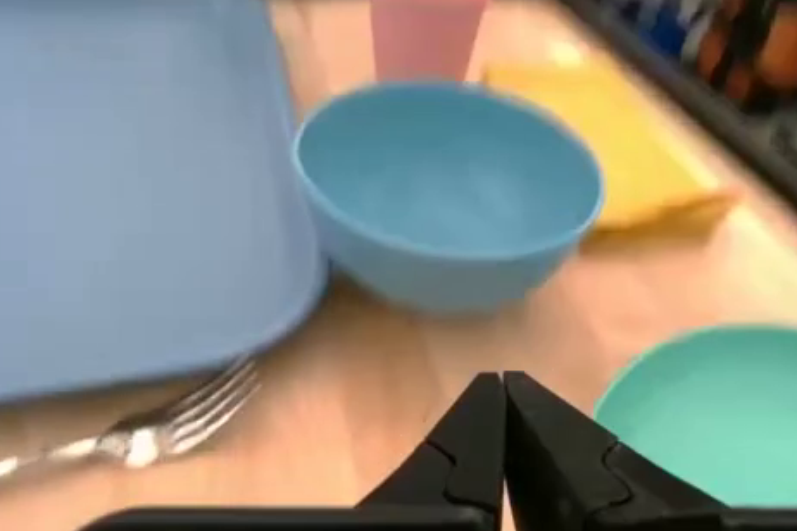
Prompt: Is the fork at [80, 449] positioned to the left or right of the gripper in this frame?
Response: Left

Prompt: Measure how far the fork at [80, 449] sits above or below the gripper's centerline in the wrist view. (Unit: cm)
Response: Down by 7.6 centimetres

Prompt: The distance from the gripper fingertips to the bowl at [445, 190] is what in cm?
Response: 23.1 centimetres

Prompt: How much farther forward along the tool axis is the fork at [80, 449] than the fingertips in cm?
Response: 8.5 centimetres

